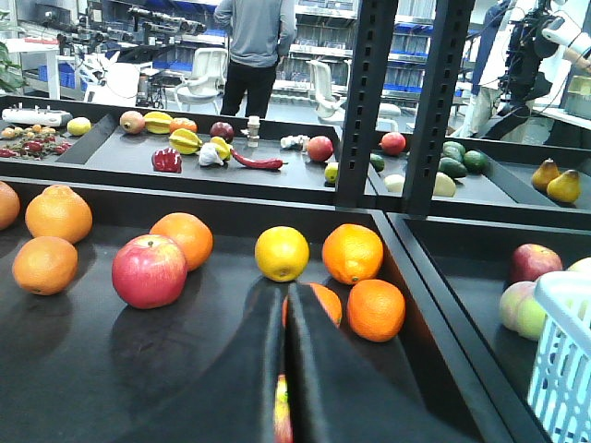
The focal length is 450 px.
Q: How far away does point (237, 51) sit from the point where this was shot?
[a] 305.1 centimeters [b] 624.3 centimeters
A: a
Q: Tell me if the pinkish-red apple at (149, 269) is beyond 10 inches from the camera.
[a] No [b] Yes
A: b
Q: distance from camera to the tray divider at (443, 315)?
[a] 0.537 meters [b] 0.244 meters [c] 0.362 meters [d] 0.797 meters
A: a
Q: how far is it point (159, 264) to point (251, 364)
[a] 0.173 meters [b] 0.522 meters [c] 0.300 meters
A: b
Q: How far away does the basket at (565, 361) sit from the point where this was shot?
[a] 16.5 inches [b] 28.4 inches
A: a
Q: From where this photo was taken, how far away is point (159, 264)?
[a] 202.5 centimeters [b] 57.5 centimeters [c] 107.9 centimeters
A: b
